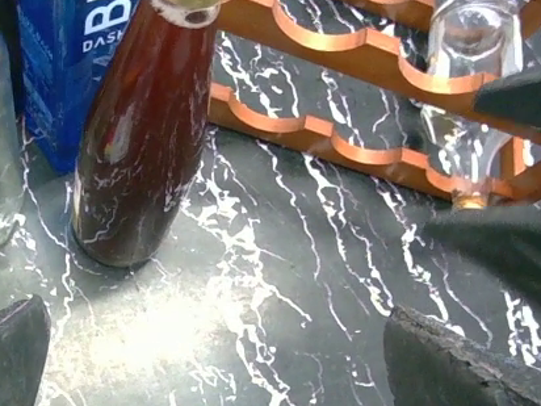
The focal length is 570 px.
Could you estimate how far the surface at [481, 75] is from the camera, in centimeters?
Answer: about 44.1cm
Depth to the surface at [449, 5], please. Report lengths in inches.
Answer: about 23.5in
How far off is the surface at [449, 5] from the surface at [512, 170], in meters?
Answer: about 0.176m
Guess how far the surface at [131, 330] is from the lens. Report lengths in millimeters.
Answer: about 419mm
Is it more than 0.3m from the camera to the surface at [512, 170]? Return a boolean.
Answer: true
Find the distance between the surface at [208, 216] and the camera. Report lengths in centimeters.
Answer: about 48.2cm
